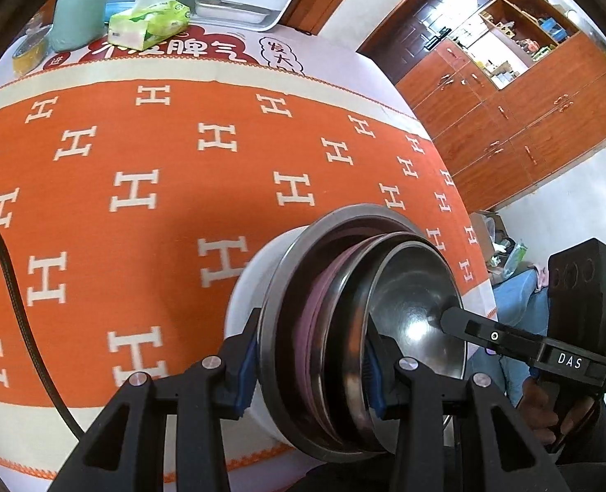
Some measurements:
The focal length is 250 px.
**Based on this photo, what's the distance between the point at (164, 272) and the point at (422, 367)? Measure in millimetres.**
Around 194 mm

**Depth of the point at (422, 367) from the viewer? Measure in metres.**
Around 0.073 m

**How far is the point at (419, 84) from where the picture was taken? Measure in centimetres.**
Around 168.8 cm

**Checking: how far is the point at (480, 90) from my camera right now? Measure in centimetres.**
Around 125.9 cm

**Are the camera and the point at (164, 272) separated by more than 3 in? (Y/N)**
Y

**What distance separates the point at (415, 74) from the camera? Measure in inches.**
Around 66.8 in

